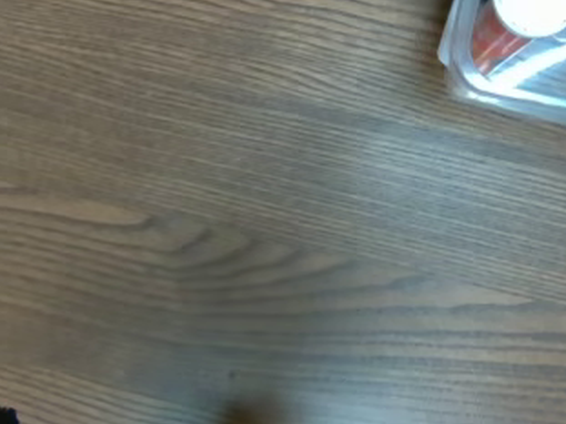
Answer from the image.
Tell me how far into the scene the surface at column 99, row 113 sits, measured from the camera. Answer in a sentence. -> I'd estimate 390 mm.
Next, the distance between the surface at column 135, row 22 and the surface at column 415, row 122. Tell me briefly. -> About 190 mm.
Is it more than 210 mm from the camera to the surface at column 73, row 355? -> Yes
